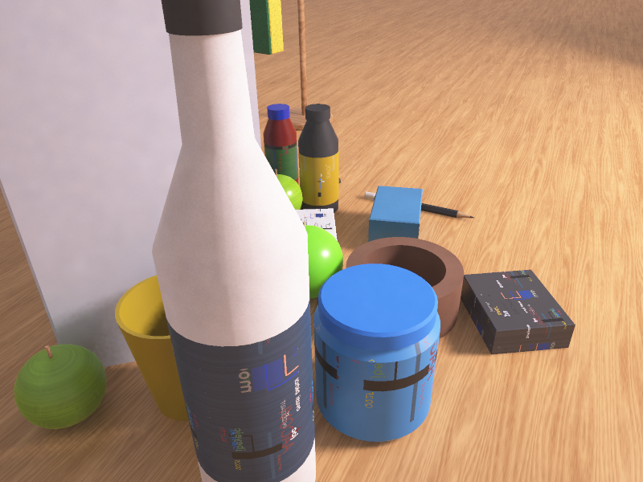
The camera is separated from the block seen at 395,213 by 58.3 cm.
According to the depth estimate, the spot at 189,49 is 19.9 cm from the camera.
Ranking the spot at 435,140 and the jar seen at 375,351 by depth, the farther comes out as the spot at 435,140.
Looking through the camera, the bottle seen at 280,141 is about 69.1 cm away.
